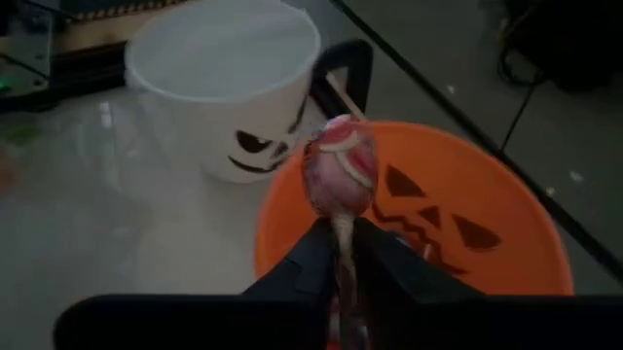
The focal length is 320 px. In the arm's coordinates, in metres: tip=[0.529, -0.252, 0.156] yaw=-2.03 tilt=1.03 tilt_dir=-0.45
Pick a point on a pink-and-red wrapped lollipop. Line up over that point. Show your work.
Pink-and-red wrapped lollipop: pixel (339, 162)
Where the gripper would land: (344, 229)
Offset right in the image ~ -0.003 m
Offset up in the image ~ 0.010 m
Image right, in the arm's axes = (cos(yaw), sin(yaw)) = (cos(-2.03), sin(-2.03)) = (-0.443, -0.896)
Image up, in the arm's axes = (-sin(yaw), cos(yaw)) = (0.896, -0.443)
Move = offset right * image right + offset up * image up = -0.003 * (-0.443, -0.896) + 0.010 * (0.896, -0.443) = (0.010, -0.002) m
Target = tip + move = (0.529, -0.252) + (0.010, -0.002) = (0.539, -0.254) m
Distance to move = sqrt(0.010**2 + (-0.002)**2) = 0.010 m
Lined up before moving (within 0.02 m)? 0.010 < 0.02, so yes
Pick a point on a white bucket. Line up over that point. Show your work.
White bucket: pixel (231, 72)
Where the gripper would land: (344, 229)
Offset right in the image ~ -0.093 m
Offset up in the image ~ 0.214 m
Image right, in the arm's axes = (cos(yaw), sin(yaw)) = (cos(-2.03), sin(-2.03)) = (-0.443, -0.896)
Image up, in the arm's axes = (-sin(yaw), cos(yaw)) = (0.896, -0.443)
Move = offset right * image right + offset up * image up = -0.093 * (-0.443, -0.896) + 0.214 * (0.896, -0.443) = (0.233, -0.011) m
Target = tip + move = (0.529, -0.252) + (0.233, -0.011) = (0.762, -0.263) m
Distance to move = sqrt(0.233**2 + (-0.011)**2) = 0.233 m
Lined up before moving (within 0.02 m)? 0.233 >= 0.02, so no
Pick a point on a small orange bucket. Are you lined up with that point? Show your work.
Small orange bucket: pixel (458, 219)
Where the gripper would land: (344, 229)
Offset right in the image ~ 0.083 m
Offset up in the image ~ 0.055 m
Image right, in the arm's axes = (cos(yaw), sin(yaw)) = (cos(-2.03), sin(-2.03)) = (-0.443, -0.896)
Image up, in the arm's axes = (-sin(yaw), cos(yaw)) = (0.896, -0.443)
Move = offset right * image right + offset up * image up = 0.083 * (-0.443, -0.896) + 0.055 * (0.896, -0.443) = (0.013, -0.099) m
Target = tip + move = (0.529, -0.252) + (0.013, -0.099) = (0.542, -0.351) m
Distance to move = sqrt(0.013**2 + (-0.099)**2) = 0.100 m
Lined up (within 0.02 m)? 0.100 >= 0.02, so no
